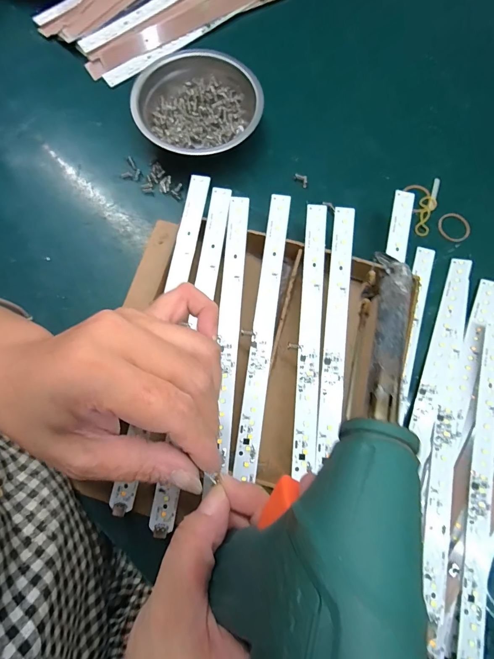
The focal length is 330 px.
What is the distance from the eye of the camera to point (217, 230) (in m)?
0.300

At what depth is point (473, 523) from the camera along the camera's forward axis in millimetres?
253

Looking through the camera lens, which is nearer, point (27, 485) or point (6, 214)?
point (27, 485)

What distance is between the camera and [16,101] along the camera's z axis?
0.371m

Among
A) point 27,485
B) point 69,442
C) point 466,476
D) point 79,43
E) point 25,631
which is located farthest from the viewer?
point 79,43

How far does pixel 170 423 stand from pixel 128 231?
257mm

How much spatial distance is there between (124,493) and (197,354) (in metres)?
0.143

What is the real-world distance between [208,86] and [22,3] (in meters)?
0.268

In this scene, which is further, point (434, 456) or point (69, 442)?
point (434, 456)

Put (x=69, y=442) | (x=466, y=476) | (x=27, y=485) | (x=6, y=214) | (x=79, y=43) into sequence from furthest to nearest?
(x=79, y=43)
(x=6, y=214)
(x=466, y=476)
(x=27, y=485)
(x=69, y=442)

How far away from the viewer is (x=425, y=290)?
1.057 feet

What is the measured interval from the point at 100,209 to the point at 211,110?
0.161 metres

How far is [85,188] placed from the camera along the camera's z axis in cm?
34.6

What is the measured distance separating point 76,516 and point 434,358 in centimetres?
32.1

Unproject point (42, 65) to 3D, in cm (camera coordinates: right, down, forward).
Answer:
(-23.8, -30.7, 38.6)

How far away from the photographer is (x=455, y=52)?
411 millimetres

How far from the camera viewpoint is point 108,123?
36.6 cm

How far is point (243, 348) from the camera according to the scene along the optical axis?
274 millimetres

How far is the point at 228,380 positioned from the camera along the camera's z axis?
0.872 ft

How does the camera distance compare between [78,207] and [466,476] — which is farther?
[78,207]

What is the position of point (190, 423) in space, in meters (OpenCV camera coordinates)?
(-0.026, 0.042, 0.149)

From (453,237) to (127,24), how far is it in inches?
17.06

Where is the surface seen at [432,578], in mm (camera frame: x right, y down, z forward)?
(134, 180, 240)
